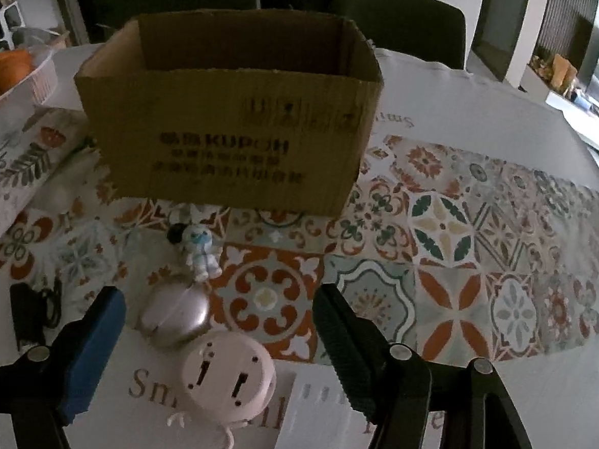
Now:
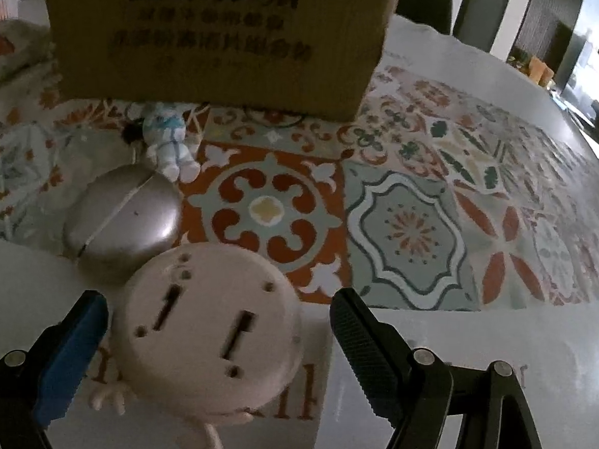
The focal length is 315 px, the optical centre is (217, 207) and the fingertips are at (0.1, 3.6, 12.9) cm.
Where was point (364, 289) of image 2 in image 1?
[324, 352]
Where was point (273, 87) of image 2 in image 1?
[276, 198]
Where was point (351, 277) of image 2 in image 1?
[316, 345]
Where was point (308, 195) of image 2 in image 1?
[295, 285]
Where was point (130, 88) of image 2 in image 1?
[169, 194]
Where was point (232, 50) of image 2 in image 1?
[242, 177]
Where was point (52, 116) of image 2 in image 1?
[110, 213]
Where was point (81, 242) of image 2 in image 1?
[151, 327]
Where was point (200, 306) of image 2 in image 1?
[219, 370]
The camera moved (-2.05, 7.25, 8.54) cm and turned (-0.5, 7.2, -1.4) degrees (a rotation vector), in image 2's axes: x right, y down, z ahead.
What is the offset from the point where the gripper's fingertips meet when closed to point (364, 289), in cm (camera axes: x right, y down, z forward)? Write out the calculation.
Match in image 1: (324, 352)
Lens distortion: significant, but it mostly cancels in the depth
Corrected for the turn = (324, 352) rotated by (0.5, -7.2, 1.4) degrees = (278, 346)
Shift in x = 278 - 364 = -86 px
Pixels from centre = 278 - 217 = 61 px
Depth = (focal length * move right - pixels from centre * move ahead) / shift = (315 * (-2.05) - 61 * 8.54) / (-86) = (-645.75 - 520.94) / (-86) = -1166.69 / (-86) = 13.6 cm
Right of the camera ≈ 7.1 cm
Down from the camera ≈ 3.9 cm
From the fingertips = (right, down, depth) - fingertips = (7.1, 3.9, 13.6) - (0.1, 3.6, 12.9) = (7.0, 0.3, 0.7) cm
Would closing now pinch that exact spot? no
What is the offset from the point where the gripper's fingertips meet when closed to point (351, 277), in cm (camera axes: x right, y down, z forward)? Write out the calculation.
Match in image 1: (316, 345)
Lens distortion: significant, but it mostly cancels in the depth
Corrected for the turn = (316, 345) rotated by (0.5, -7.2, 1.4) degrees = (270, 339)
Shift in x = 270 - 351 = -81 px
Pixels from centre = 270 - 217 = 53 px
Depth = (focal length * move right - pixels from centre * move ahead) / shift = (315 * (-2.05) - 53 * 8.54) / (-81) = (-645.75 - 452.62) / (-81) = -1098.37 / (-81) = 13.6 cm
Right of the camera ≈ 6.3 cm
Down from the camera ≈ 3.3 cm
From the fingertips = (right, down, depth) - fingertips = (6.3, 3.3, 13.6) - (0.1, 3.6, 12.9) = (6.2, -0.3, 0.7) cm
Would closing now pinch that exact spot? no
